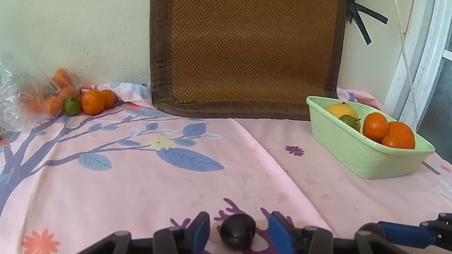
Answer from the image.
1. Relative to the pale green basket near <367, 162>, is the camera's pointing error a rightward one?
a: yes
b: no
b
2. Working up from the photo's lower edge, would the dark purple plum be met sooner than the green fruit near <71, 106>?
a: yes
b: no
a
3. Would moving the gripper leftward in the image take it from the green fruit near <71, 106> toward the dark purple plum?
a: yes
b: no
b
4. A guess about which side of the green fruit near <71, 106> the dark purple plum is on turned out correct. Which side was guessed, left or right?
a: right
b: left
a
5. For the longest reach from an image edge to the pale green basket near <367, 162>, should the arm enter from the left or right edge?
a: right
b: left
b
